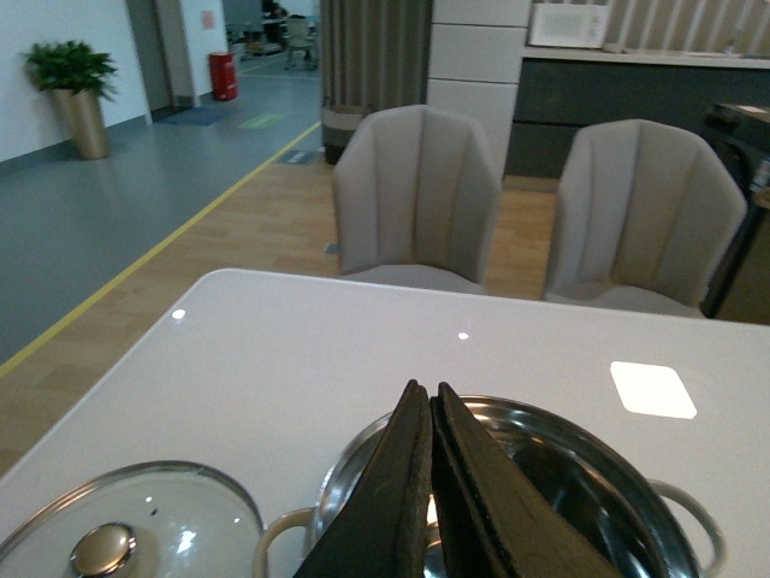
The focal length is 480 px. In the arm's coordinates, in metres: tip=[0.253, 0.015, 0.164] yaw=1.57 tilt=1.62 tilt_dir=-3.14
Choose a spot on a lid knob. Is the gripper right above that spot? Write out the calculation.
Lid knob: at (102, 553)
Going straight down, the gripper lands: below the picture
Offset right in the picture ≈ -0.212 m
Offset up in the picture ≈ 0.151 m
Picture right, in the arm's axes = (cos(yaw), sin(yaw)) = (cos(1.57), sin(1.57)) = (0.001, 1.000)
Picture up, in the arm's axes = (-sin(yaw), cos(yaw)) = (-1.000, 0.001)
Move = offset right * picture right + offset up * picture up = -0.212 * (0.001, 1.000) + 0.151 * (-1.000, 0.001) = (-0.151, -0.212) m
Goal = tip + move = (0.253, 0.015) + (-0.151, -0.212) = (0.102, -0.197) m
Length of the move = sqrt((-0.151)^2 + (-0.212)^2) = 0.260 m
Lined up (within 0.02 m)? 0.260 >= 0.02, so no
